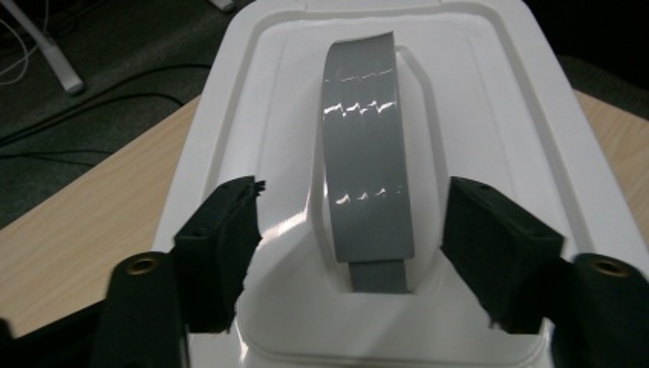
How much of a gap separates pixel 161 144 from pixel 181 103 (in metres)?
1.074

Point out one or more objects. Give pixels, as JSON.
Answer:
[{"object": "grey handle", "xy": [368, 177]}]

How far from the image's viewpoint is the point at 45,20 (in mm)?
1537

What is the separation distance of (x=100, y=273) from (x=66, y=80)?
4.903 feet

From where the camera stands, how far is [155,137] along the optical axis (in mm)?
333

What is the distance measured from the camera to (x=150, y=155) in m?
0.321

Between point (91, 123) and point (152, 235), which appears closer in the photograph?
point (152, 235)

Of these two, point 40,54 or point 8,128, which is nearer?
point 8,128

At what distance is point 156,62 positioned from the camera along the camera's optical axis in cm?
143.9

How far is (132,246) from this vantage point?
0.272 m

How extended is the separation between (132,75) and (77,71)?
27.5cm

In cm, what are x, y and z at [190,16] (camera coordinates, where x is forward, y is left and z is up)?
(161.0, 65.5, 81.9)

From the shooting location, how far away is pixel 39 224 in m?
0.291

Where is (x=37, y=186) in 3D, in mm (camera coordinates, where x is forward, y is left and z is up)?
(1129, 985, -7)

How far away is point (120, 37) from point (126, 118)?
0.566 metres

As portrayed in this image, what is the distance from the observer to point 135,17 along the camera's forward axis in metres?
1.641

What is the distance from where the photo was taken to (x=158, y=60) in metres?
1.442

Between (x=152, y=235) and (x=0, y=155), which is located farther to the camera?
(x=0, y=155)
